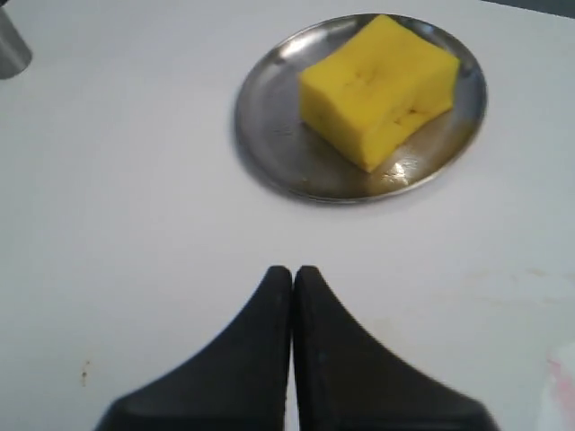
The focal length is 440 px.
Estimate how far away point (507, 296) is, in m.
0.353
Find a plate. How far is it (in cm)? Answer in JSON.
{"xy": [290, 157], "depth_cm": 45.6}
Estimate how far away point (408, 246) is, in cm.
38.9
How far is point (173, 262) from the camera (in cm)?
42.1
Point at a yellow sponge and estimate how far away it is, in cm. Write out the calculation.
Pixel: (388, 81)
Endpoints: (320, 134), (433, 45)
Apparent span = √((433 - 320)² + (134 - 45)²) = 144 px
Actual span ≈ 13.4 cm
Depth = focal length × actual span / apparent span = 440 × 13.4 / 144 = 40.9 cm
